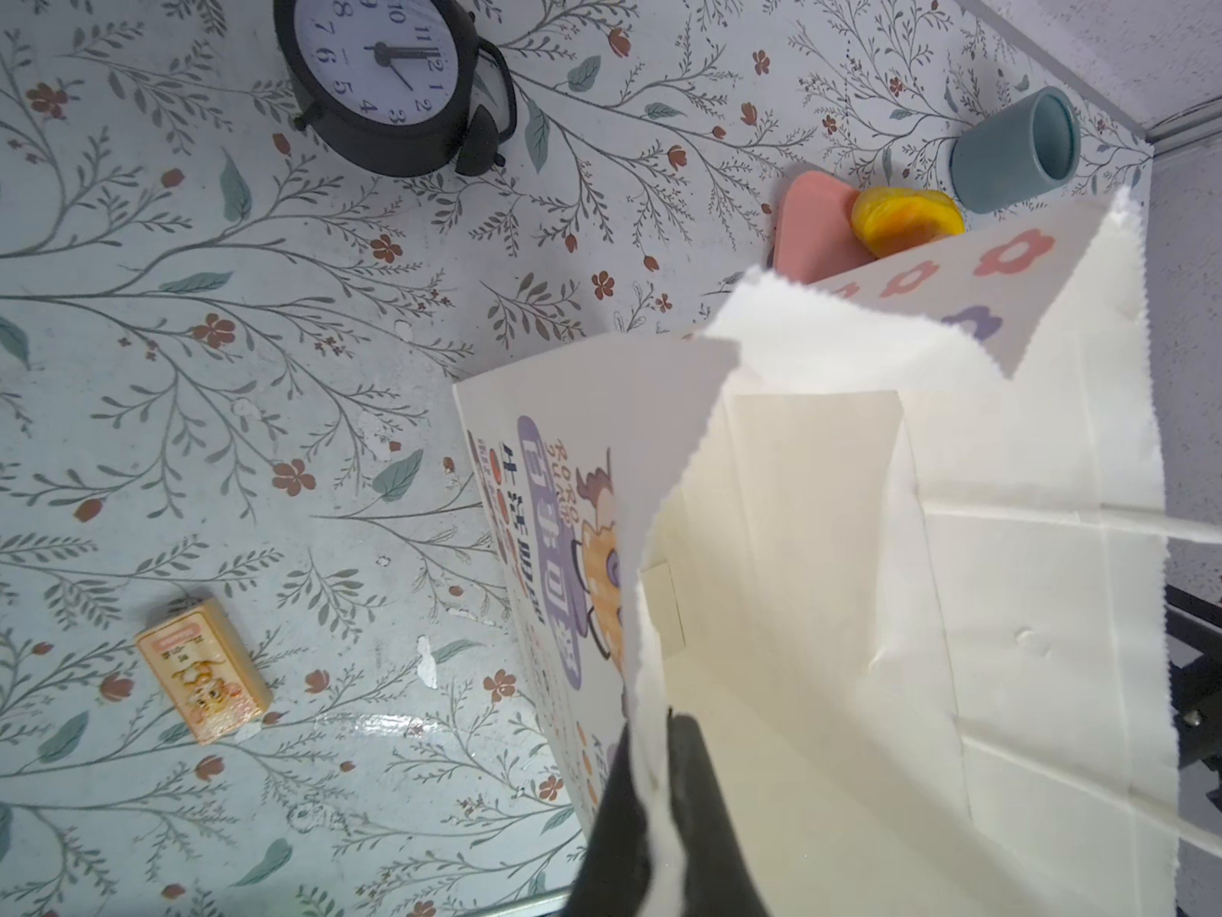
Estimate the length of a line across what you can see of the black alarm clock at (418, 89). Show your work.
Actual size ≈ 11.8 cm
Edge pixels: (295, 89), (513, 89)
Size in pixels = 513 − 295 = 218 px
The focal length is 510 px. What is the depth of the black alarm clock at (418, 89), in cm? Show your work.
Depth = focal length × actual size / size in pixels = 510 × 11.8 / 218 = 27.6 cm
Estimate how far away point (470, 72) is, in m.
0.27
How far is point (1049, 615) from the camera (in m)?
0.14
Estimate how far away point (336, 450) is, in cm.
28.0
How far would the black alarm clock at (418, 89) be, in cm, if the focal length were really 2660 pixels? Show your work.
Depth = focal length × actual size / size in pixels = 2660 × 11.8 / 218 = 144.0 cm
